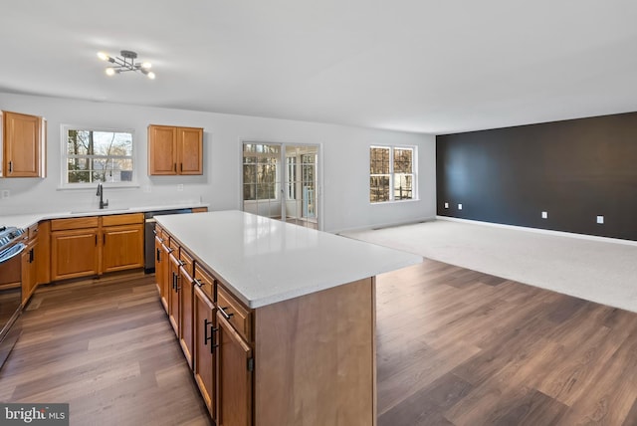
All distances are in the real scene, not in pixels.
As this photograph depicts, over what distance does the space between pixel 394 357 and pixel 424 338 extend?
0.39 metres

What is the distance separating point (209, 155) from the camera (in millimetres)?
5523

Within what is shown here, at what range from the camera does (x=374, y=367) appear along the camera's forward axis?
1541 mm

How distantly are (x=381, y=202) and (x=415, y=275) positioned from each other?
4049 mm

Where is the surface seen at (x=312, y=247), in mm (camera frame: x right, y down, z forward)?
(-38, 199, 1918)

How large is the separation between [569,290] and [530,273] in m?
0.64

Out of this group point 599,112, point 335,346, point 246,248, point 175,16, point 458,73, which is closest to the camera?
point 335,346

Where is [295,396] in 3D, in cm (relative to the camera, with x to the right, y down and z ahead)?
(-9, 71, 128)

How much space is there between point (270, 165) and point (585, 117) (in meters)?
6.02

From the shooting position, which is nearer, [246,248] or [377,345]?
[246,248]

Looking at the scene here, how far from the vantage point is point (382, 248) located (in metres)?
1.86

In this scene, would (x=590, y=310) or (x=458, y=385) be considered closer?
(x=458, y=385)

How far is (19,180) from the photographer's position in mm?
4168

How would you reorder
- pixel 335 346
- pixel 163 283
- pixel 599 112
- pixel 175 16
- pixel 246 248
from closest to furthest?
pixel 335 346 < pixel 246 248 < pixel 175 16 < pixel 163 283 < pixel 599 112

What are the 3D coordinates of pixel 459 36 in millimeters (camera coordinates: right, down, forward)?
(1111, -1393, 2604)

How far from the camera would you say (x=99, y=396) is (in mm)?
1946

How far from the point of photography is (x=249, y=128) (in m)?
5.95

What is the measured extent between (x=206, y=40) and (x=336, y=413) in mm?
2738

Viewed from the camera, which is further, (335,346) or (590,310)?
(590,310)

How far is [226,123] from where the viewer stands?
18.7 feet

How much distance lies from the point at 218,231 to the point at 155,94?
2803mm

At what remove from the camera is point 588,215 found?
6.32m

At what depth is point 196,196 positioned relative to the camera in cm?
546
